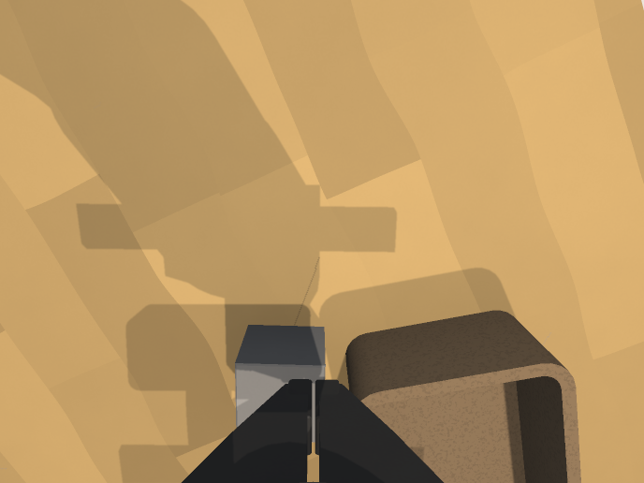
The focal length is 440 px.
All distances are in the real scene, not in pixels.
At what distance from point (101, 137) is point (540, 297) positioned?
7.52 inches

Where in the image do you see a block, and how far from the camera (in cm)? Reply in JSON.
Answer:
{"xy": [276, 364], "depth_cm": 16.1}

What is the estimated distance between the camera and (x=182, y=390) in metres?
0.201

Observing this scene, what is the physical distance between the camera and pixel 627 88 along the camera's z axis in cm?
16.8

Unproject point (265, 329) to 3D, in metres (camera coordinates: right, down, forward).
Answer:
(-0.024, 0.037, 0.188)

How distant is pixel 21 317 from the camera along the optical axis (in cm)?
19.1

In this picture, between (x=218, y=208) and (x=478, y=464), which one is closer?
(x=218, y=208)

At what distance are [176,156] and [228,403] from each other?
112mm

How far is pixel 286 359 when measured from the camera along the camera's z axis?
16.4 centimetres

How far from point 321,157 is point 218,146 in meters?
0.040

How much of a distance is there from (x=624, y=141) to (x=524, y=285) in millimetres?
67

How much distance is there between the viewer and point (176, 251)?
7.23 inches

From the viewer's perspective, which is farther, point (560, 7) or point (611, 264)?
point (611, 264)

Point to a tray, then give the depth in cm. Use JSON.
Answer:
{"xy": [475, 422], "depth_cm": 20.2}

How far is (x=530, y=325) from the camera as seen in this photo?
193mm

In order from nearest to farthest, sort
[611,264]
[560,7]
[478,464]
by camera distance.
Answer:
[560,7] → [611,264] → [478,464]

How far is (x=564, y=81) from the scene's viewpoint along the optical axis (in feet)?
0.550

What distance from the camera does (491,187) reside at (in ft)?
0.583

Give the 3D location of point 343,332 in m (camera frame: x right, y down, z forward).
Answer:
(0.010, 0.040, 0.194)
